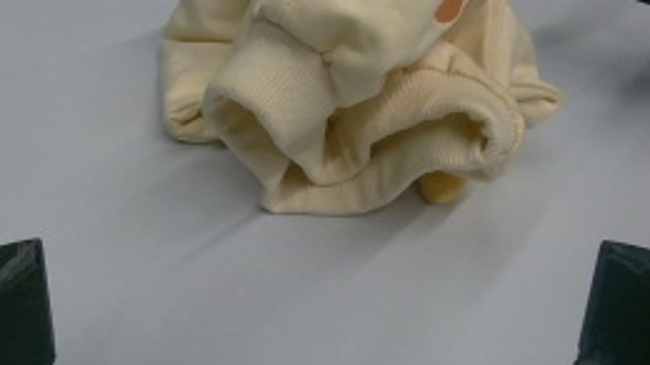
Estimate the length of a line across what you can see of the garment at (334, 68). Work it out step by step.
True size ≈ 19.3 cm
Endpoints: (161, 68), (536, 68)
Size in pixels = 536 − 161 = 375 px
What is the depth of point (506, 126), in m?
0.197
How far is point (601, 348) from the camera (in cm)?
7.5
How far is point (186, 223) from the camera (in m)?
0.220
